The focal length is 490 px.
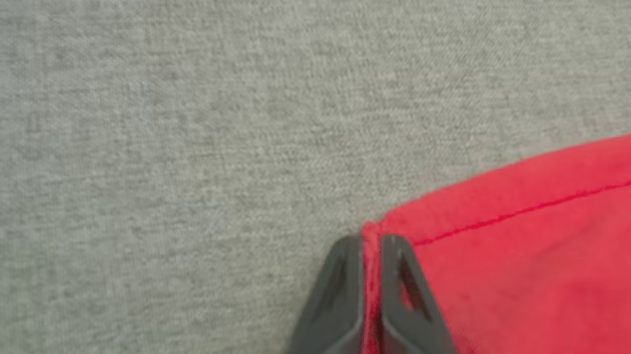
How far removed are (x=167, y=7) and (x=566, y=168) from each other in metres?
0.103

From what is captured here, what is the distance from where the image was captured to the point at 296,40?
120 millimetres

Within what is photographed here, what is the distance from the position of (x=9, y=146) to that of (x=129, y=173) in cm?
2.3

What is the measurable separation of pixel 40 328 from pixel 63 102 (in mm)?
46

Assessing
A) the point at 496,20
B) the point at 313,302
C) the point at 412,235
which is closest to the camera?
the point at 313,302

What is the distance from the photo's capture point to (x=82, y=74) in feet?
0.353

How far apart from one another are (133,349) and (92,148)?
0.134ft

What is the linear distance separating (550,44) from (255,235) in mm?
99

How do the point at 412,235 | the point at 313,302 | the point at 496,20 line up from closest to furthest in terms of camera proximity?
the point at 313,302, the point at 412,235, the point at 496,20

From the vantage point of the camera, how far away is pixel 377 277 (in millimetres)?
92

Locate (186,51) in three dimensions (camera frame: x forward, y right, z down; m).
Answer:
(0.114, -0.028, -0.028)

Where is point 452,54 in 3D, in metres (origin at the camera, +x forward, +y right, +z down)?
(0.126, 0.036, -0.032)

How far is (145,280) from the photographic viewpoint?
91 mm

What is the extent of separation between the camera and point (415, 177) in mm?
109

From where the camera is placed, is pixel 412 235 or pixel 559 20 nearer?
pixel 412 235

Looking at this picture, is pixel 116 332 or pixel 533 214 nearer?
pixel 116 332

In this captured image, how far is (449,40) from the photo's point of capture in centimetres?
12.8

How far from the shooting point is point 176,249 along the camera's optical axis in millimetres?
95

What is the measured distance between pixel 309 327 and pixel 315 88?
0.059m

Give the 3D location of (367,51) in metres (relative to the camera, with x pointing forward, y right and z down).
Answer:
(0.122, 0.013, -0.031)

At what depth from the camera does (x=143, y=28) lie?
11.5 cm

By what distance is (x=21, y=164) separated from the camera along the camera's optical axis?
0.319ft
